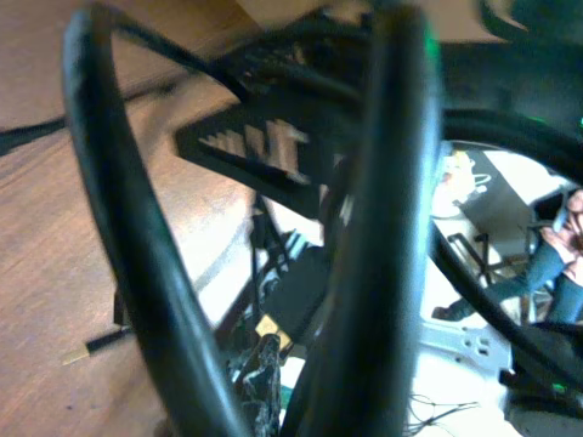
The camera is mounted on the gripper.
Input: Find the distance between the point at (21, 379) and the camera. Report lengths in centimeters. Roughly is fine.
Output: 41 cm from the camera.
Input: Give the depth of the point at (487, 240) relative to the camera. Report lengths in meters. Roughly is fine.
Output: The point at (487, 240) sits about 2.99 m away.
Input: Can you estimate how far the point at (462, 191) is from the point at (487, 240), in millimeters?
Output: Roughly 528 mm.
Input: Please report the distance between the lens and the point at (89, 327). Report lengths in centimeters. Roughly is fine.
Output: Looks like 46 cm.
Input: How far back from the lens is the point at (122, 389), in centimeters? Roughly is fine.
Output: Depth: 46 cm.
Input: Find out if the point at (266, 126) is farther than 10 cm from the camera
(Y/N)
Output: Y.
